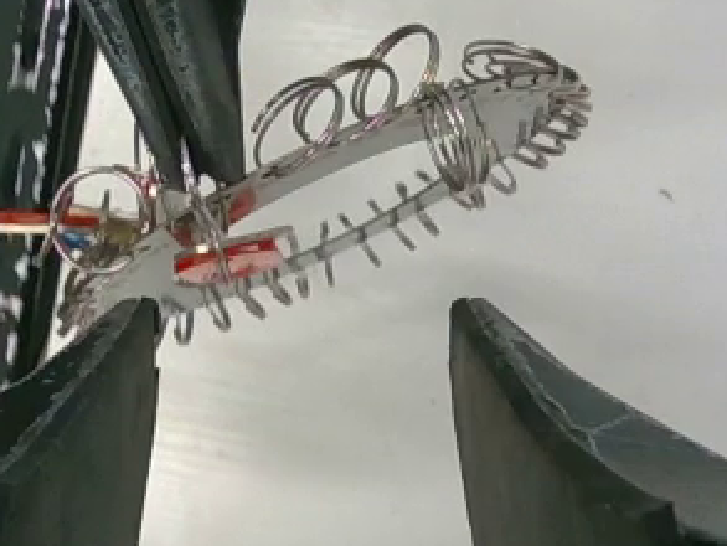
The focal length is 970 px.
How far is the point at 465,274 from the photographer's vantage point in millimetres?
403

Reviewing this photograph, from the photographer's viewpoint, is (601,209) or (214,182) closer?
(214,182)

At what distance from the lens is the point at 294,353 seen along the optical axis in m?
0.402

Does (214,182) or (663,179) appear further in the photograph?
(663,179)

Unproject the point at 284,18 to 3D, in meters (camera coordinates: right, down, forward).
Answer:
(-0.034, -0.108, 0.405)

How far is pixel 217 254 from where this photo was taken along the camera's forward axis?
0.631 ft

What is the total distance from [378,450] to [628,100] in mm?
178

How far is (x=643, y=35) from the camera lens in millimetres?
407

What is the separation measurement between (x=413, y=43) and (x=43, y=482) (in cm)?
34.6

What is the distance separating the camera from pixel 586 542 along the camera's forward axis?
3.12 inches

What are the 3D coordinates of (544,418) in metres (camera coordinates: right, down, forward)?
(0.018, 0.014, 0.098)

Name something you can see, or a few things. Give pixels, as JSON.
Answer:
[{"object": "keyring", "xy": [378, 160]}]

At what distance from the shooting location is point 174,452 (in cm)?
40.0

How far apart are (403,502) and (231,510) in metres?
0.070

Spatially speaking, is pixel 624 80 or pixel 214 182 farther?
pixel 624 80

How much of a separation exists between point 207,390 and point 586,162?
0.183 m

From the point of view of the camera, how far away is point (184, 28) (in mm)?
162

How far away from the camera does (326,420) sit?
1.317 feet
